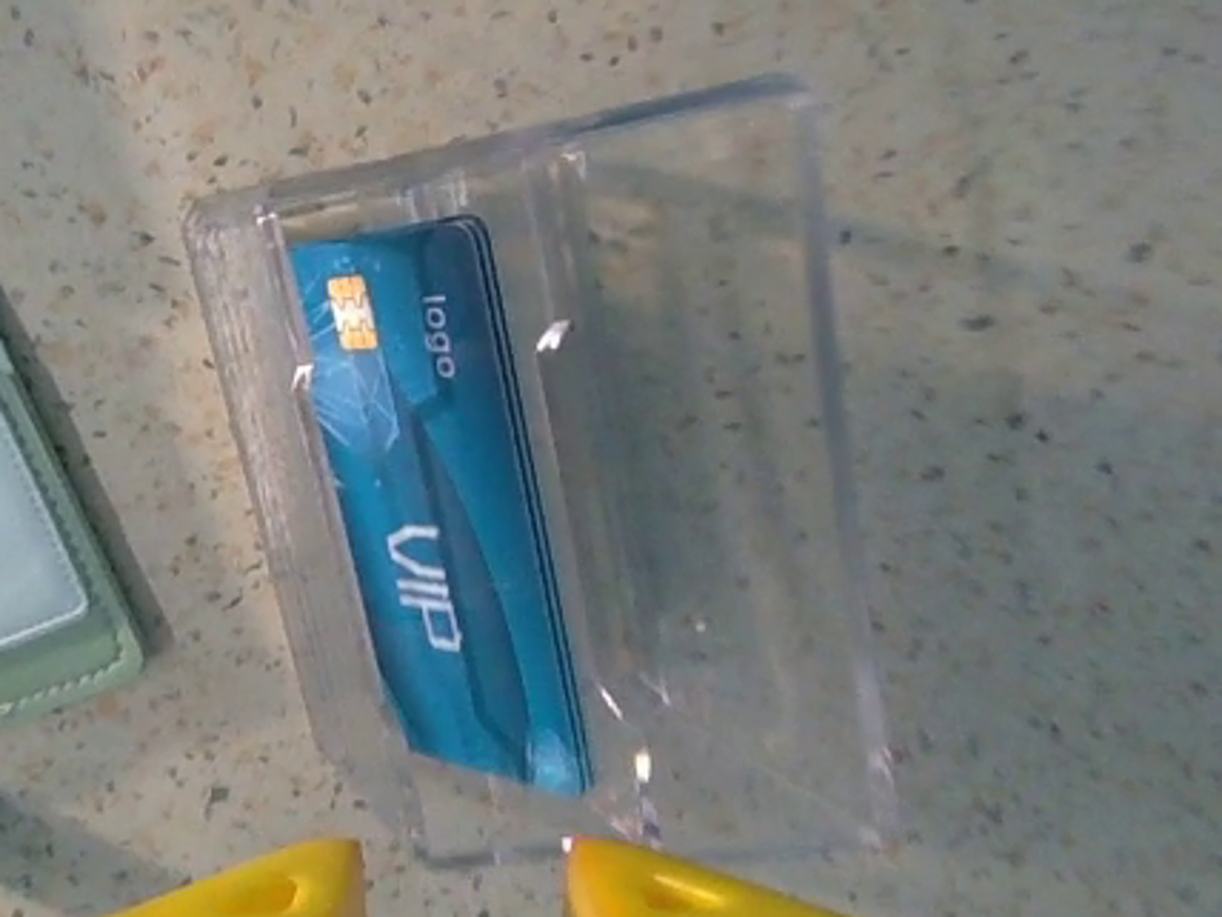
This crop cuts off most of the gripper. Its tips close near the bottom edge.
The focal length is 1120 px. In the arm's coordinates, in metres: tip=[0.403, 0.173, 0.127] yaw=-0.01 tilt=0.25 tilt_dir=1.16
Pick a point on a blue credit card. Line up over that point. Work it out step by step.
Blue credit card: pixel (418, 398)
Where the gripper would land: (408, 584)
Error right in the image ≈ 0.002 m
Error up in the image ≈ 0.030 m
Image right, in the arm's axes = (cos(yaw), sin(yaw)) = (cos(-0.01), sin(-0.01)) = (1.000, -0.010)
Image up, in the arm's axes = (-sin(yaw), cos(yaw)) = (0.010, 1.000)
Move = error right × image right + error up × image up = 0.002 × (1.000, -0.010) + 0.030 × (0.010, 1.000) = (0.002, 0.030) m
New position = tip + move = (0.403, 0.173) + (0.002, 0.030) = (0.405, 0.203) m
Distance to move = √(0.002² + 0.030²) = 0.030 m
Already lined up (within 0.02 m)? 0.030 ≥ 0.02, so no
